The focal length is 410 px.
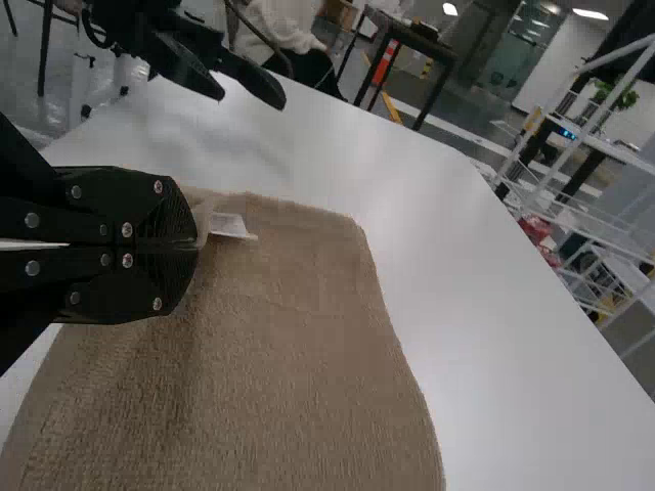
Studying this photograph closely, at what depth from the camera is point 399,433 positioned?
0.220 meters

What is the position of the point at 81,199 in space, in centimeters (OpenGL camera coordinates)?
(-7.6, 1.3, -12.2)

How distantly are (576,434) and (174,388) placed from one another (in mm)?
304

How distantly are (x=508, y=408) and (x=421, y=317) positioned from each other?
0.321 feet

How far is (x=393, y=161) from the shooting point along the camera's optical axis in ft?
2.224

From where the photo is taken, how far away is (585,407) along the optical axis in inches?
13.54

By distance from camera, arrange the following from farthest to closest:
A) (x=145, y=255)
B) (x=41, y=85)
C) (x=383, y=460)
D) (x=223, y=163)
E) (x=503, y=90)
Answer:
1. (x=503, y=90)
2. (x=41, y=85)
3. (x=223, y=163)
4. (x=383, y=460)
5. (x=145, y=255)

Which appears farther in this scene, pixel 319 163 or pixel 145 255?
pixel 319 163

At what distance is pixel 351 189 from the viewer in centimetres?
52.2

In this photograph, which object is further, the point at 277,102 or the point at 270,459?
the point at 277,102

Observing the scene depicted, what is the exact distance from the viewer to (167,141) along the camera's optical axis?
1.402 ft

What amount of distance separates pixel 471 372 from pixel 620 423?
14.6cm

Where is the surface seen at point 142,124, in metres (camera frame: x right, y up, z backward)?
(-0.205, 0.129, -0.434)

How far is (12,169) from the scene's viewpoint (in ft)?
0.342

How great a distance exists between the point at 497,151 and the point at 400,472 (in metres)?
5.993

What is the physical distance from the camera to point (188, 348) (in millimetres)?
210

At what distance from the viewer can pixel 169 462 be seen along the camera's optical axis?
0.537 ft

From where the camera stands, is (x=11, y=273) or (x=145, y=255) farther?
(x=145, y=255)

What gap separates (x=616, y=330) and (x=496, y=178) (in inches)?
43.12

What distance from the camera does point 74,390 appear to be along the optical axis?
0.178 m

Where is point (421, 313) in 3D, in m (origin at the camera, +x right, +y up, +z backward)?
(0.080, -0.064, -0.364)

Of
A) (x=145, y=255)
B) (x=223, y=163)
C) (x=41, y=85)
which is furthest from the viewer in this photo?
(x=41, y=85)

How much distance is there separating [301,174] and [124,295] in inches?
14.88
